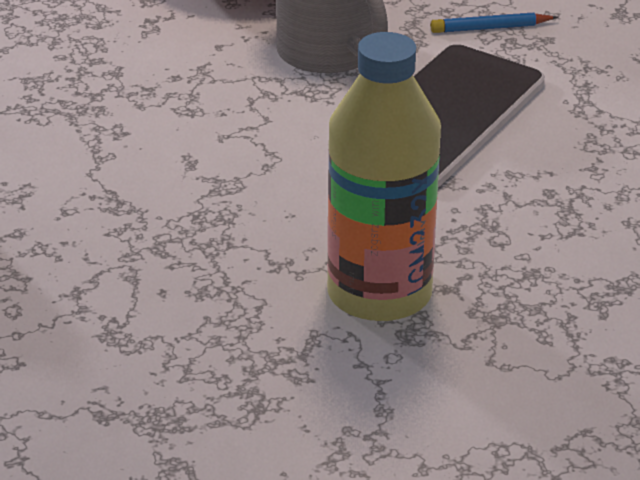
**Where along the depth axis is the bottle @ (382, 186), counting from the camera?**
around 3ft

**Of point (588, 3) and point (560, 242), which is a longer way from the camera?**
point (588, 3)

**Given the pen @ (488, 22) and point (390, 260), return the one farther from the camera.**
the pen @ (488, 22)

**Tell me the distance between the bottle @ (382, 186) and the pen @ (488, 22).**
around 1ft

